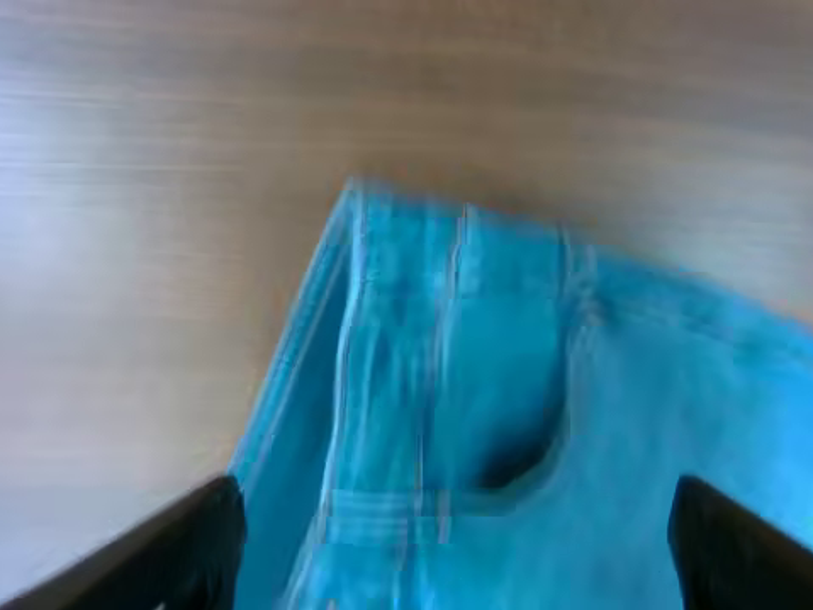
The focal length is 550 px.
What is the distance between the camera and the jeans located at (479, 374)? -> 22.2 centimeters.
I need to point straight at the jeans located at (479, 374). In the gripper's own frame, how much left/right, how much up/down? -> 0.7 centimeters right / 5.0 centimeters down.
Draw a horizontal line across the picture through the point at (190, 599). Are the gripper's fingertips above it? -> Yes.
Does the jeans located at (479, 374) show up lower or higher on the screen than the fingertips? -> Higher.
